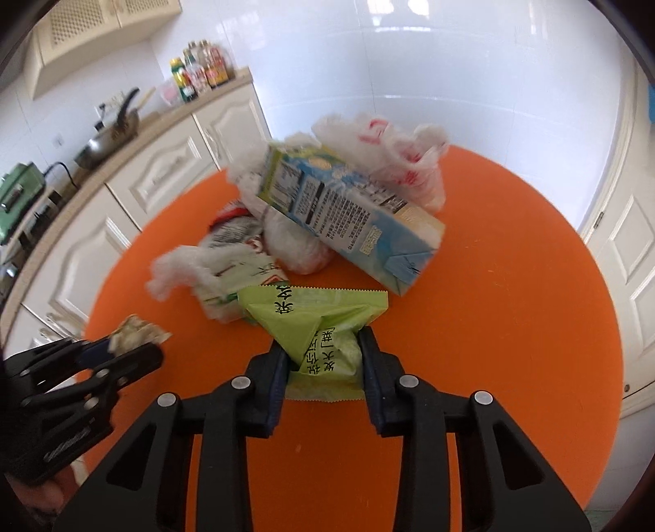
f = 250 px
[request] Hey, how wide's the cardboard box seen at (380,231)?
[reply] 4.8 centimetres
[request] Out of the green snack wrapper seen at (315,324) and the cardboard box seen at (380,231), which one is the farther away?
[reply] the cardboard box
